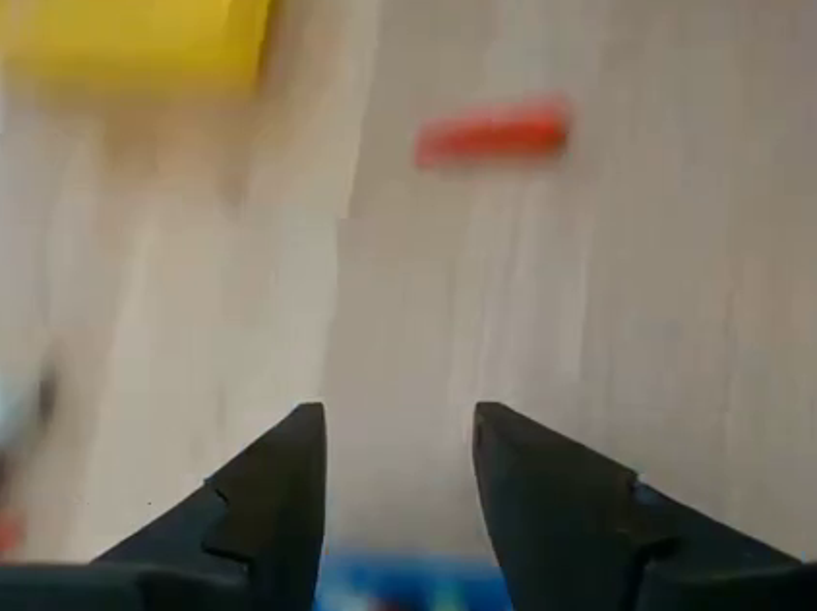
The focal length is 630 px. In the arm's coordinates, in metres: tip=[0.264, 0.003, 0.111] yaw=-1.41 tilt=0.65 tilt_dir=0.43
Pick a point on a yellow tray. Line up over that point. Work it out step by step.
Yellow tray: at (107, 33)
Going straight down, the gripper lands at: (440, 477)
Gap right in the image ≈ -0.118 m
Gap up in the image ≈ 0.169 m
Image right, in the arm's axes = (cos(yaw), sin(yaw)) = (cos(-1.41), sin(-1.41)) = (0.160, -0.987)
Image up, in the arm's axes = (-sin(yaw), cos(yaw)) = (0.987, 0.160)
Move = gap right × image right + gap up × image up = -0.118 × (0.160, -0.987) + 0.169 × (0.987, 0.160) = (0.148, 0.144) m
Target = tip + move = (0.264, 0.003) + (0.148, 0.144) = (0.412, 0.147) m
Distance to move = √(0.148² + 0.144²) = 0.206 m
Already lined up (within 0.02 m)? 0.206 ≥ 0.02, so no
